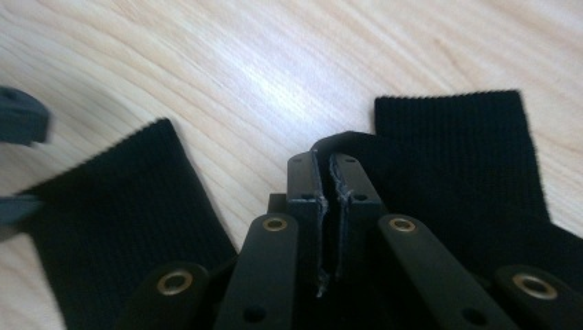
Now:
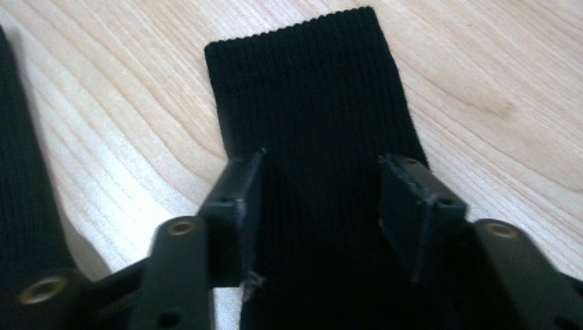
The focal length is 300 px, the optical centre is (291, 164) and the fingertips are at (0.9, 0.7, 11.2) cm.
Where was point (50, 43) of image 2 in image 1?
[206, 128]
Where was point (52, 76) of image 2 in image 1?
[216, 158]
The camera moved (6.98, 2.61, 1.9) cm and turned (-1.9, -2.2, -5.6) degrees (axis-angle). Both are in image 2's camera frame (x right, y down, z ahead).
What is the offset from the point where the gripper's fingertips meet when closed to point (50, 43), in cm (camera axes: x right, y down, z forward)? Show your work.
In image 1: (206, 128)
Lens distortion: small
Corrected for the turn = (206, 128) rotated by (1.9, 2.2, 5.6) degrees = (222, 111)
Parallax in x = 222 - 50 = 172 px
Pixels from centre = 222 - 291 = -69 px
Depth = (focal length * move right - pixels from centre * move ahead) / parallax = (300 * 6.98 - (-69) * 1.9) / 172 = (2094 - (-131.1)) / 172 = 2225.1 / 172 = 12.9 cm
Right of the camera: about -10.5 cm
Down from the camera: about -5.3 cm
From the fingertips = (right, down, depth) - fingertips = (-10.5, -5.3, 12.9) - (0.9, 0.7, 11.2) = (-11.4, -6.0, 1.7) cm
Between the fingers? no
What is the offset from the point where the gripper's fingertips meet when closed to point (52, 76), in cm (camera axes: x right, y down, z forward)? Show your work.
In image 1: (216, 158)
Lens distortion: small
Corrected for the turn = (216, 158) rotated by (1.9, 2.2, 5.6) degrees = (229, 141)
Parallax in x = 229 - 52 = 177 px
Pixels from centre = 229 - 291 = -62 px
Depth = (focal length * move right - pixels from centre * move ahead) / parallax = (300 * 6.98 - (-62) * 1.9) / 177 = (2094 - (-117.8)) / 177 = 2211.8 / 177 = 12.5 cm
Right of the camera = (x - centre x) * depth / focal length = (52 - 291) * 12.5 / 300 = -10.0 cm
Down from the camera = (y - centre y) * depth / focal length = (76 - 164) * 12.5 / 300 = -3.7 cm
From the fingertips = (right, down, depth) - fingertips = (-10.0, -3.7, 12.5) - (0.9, 0.7, 11.2) = (-10.9, -4.4, 1.3) cm
Between the fingers? no
